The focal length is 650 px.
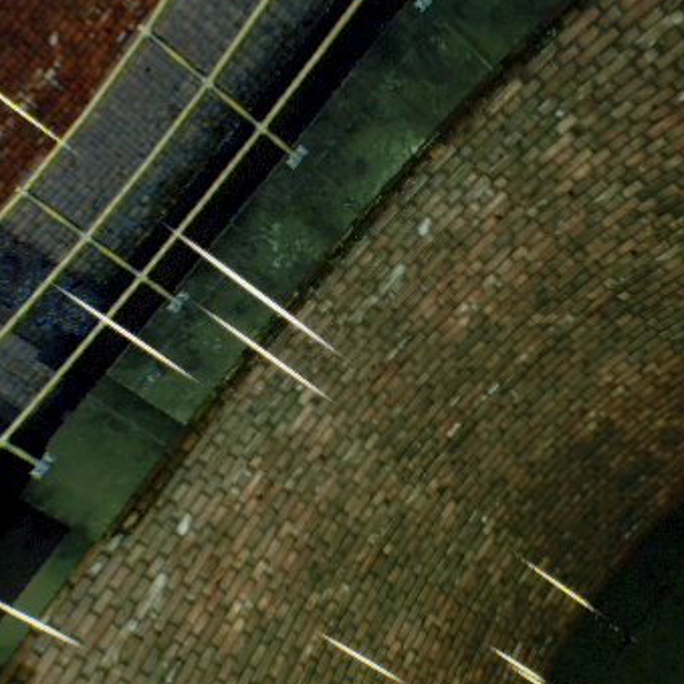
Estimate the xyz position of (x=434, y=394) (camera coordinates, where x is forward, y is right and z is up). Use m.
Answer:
(5.81, 0.87, -0.46)

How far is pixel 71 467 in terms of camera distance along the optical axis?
16.4 ft

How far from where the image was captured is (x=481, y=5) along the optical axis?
3741 mm

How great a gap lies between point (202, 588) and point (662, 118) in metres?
4.98

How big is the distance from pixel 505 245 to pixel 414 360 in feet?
4.29

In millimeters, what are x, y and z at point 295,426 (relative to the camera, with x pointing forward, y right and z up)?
(5735, -354, -705)

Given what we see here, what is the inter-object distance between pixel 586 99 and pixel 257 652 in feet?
16.4

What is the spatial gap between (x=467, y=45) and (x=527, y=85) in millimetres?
632

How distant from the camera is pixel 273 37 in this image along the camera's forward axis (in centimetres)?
755

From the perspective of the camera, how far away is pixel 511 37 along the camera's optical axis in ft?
12.5

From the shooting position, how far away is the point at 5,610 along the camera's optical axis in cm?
493

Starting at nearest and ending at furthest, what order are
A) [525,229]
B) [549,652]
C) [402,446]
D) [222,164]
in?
[525,229] → [402,446] → [549,652] → [222,164]

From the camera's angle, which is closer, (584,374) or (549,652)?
(584,374)

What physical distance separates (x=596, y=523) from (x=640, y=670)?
1774 millimetres

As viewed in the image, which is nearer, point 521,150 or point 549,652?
point 521,150

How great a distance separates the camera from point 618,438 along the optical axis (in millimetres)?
5931

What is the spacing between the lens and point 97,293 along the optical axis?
8.31m

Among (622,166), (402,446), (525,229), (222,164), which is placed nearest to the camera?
(622,166)

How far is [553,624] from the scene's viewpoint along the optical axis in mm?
6440

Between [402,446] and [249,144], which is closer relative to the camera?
[249,144]

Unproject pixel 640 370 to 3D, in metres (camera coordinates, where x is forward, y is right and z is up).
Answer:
(5.53, 2.71, -0.25)

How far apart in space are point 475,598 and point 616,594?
1575mm

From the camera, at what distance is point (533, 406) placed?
584cm
